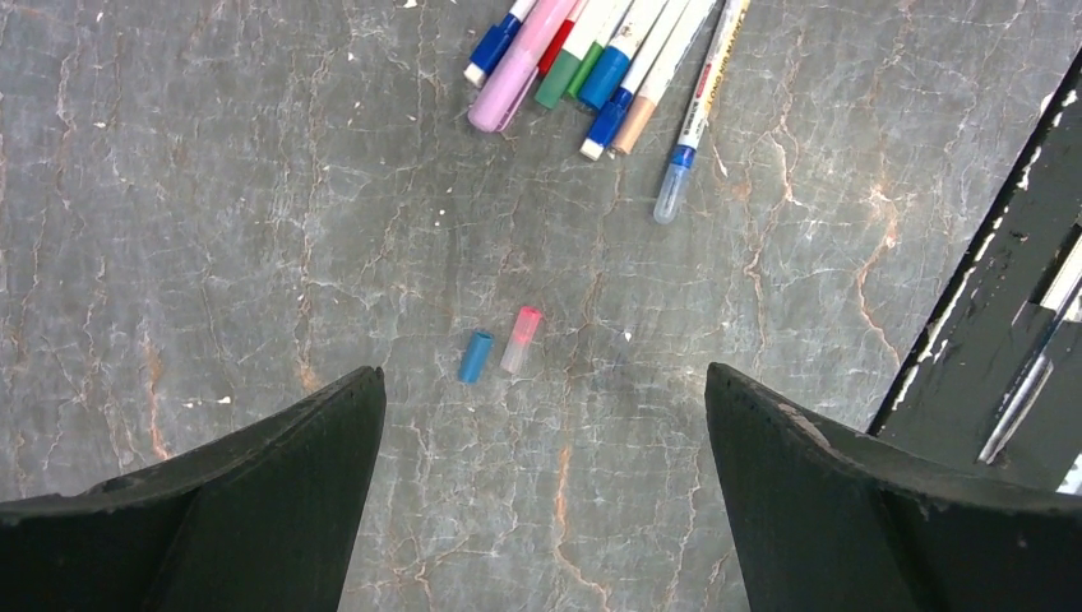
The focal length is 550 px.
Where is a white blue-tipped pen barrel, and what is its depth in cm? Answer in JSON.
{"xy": [678, 175], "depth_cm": 30.4}
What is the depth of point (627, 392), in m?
0.338
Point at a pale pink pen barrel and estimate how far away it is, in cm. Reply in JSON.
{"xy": [505, 89], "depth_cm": 29.1}
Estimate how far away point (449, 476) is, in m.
0.351
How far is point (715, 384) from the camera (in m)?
0.140
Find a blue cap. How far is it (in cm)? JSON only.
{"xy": [479, 347], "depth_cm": 32.5}
